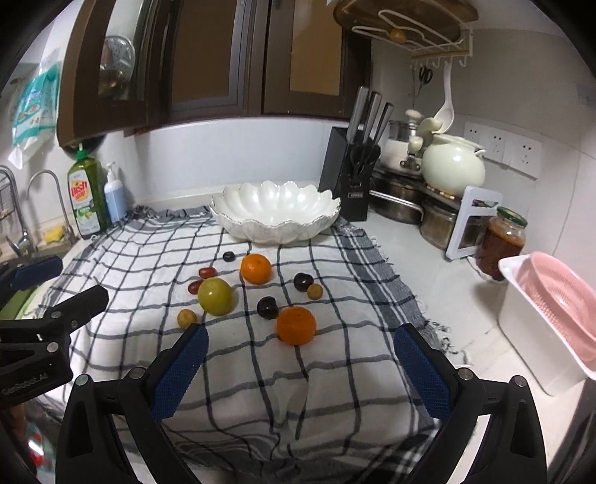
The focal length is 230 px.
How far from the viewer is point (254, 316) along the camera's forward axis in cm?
28.5

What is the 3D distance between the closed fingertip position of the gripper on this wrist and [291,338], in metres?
0.123

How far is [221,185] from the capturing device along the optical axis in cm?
61.4

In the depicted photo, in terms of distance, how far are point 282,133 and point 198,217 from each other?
0.329m

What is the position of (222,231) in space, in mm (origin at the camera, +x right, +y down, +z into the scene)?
(-177, -55, 489)

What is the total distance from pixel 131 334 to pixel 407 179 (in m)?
0.636

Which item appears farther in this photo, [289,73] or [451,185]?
[289,73]

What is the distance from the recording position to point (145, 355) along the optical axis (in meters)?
0.209

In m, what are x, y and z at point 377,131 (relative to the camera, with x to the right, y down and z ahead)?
(0.170, -0.278, 0.439)

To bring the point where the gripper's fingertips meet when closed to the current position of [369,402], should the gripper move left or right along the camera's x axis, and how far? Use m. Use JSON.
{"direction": "right", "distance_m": 0.066}

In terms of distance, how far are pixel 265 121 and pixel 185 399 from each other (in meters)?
0.637

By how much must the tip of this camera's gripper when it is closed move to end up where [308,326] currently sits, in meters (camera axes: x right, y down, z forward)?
(0.007, 0.041, 0.114)

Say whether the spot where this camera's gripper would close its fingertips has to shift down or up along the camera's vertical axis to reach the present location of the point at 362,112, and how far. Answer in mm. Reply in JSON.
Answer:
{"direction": "up", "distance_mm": 333}

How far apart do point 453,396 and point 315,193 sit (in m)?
0.557

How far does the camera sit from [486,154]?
0.414 m

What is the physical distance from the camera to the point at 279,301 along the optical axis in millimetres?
312

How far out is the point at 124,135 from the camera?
43.7cm

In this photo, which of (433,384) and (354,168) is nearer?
(433,384)

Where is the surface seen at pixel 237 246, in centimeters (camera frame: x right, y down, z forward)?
(-12.6, -1.9, 43.8)

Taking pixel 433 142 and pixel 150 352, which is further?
pixel 433 142

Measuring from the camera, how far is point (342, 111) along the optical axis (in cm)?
64.3

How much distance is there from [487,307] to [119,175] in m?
0.945

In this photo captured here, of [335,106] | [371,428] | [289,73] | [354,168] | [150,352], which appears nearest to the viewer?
[371,428]

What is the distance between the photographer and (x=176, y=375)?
2.91 inches

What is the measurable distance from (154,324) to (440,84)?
801 mm

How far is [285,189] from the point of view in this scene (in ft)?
1.970

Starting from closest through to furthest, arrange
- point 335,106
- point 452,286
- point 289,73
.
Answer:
point 452,286
point 289,73
point 335,106
